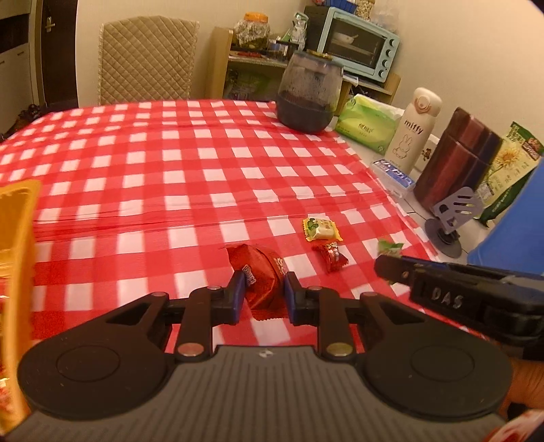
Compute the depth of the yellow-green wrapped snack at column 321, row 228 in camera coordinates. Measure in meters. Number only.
0.291
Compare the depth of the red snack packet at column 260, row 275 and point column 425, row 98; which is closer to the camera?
red snack packet at column 260, row 275
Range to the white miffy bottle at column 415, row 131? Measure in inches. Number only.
16.1
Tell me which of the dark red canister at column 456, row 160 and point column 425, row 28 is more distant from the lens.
point column 425, row 28
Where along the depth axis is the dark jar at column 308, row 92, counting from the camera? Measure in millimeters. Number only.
452
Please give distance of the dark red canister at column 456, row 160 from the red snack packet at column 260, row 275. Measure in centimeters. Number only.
41.6
